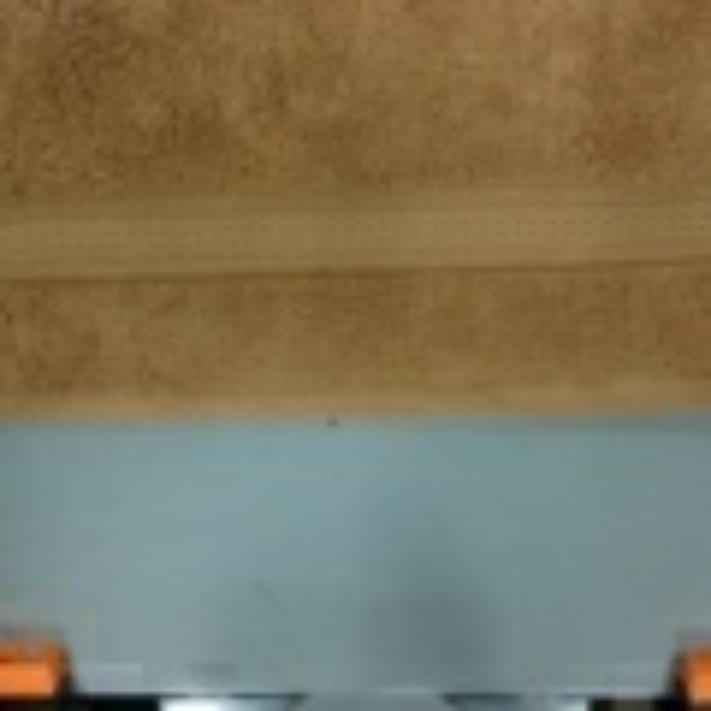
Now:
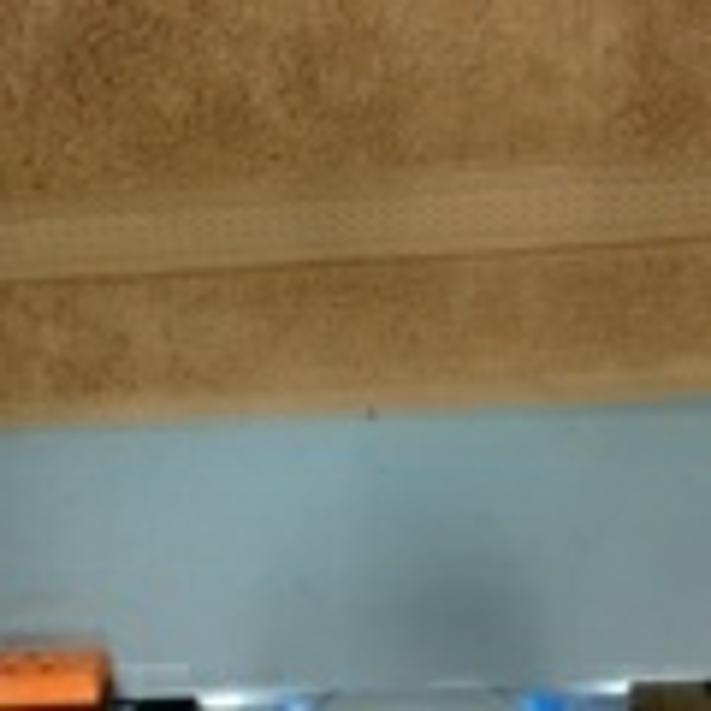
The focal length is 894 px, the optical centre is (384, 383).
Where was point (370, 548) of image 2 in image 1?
[329, 552]
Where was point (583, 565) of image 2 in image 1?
[536, 576]
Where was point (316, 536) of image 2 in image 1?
[277, 539]
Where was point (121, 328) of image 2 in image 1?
[92, 330]
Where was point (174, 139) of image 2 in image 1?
[149, 150]
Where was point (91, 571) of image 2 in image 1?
[56, 567]
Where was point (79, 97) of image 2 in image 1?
[61, 108]
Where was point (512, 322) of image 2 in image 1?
[469, 337]
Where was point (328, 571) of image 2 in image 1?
[288, 574]
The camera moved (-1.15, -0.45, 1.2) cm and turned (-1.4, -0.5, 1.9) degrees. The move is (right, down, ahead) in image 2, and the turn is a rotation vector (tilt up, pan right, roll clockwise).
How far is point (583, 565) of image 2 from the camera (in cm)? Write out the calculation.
Same point in image 1: (536, 576)
Lens distortion: small
With the camera's turn undone = (536, 576) rotated by (1.4, 0.5, -1.9) degrees = (549, 548)
Disparity in x = 549 - 583 = -34 px
Pixels from centre = 549 - 384 = 165 px
Depth = (focal length * move right - pixels from centre * move ahead) / disparity = (894 * (-1.15) - 165 * 1.2) / (-34) = (-1028.1 - 198) / (-34) = -1226.1 / (-34) = 36.1 cm
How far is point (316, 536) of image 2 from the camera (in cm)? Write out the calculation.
Same point in image 1: (277, 539)
Lens distortion: small
With the camera's turn undone = (277, 539) rotated by (1.4, 0.5, -1.9) degrees = (290, 520)
Disparity in x = 290 - 316 = -26 px
Pixels from centre = 290 - 384 = -94 px
Depth = (focal length * move right - pixels from centre * move ahead) / disparity = (894 * (-1.15) - (-94) * 1.2) / (-26) = (-1028.1 - (-112.8)) / (-26) = -915.3 / (-26) = 35.2 cm
